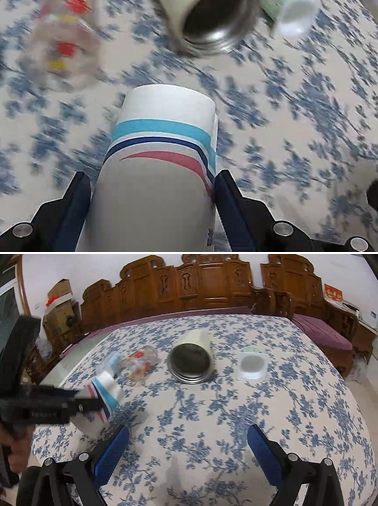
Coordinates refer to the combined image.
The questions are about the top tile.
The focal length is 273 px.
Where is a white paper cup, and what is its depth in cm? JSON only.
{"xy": [159, 183], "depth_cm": 9.8}
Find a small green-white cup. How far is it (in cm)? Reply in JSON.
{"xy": [287, 8], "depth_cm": 27.6}
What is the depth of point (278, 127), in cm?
24.4
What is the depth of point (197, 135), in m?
0.113
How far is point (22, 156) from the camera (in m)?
0.206
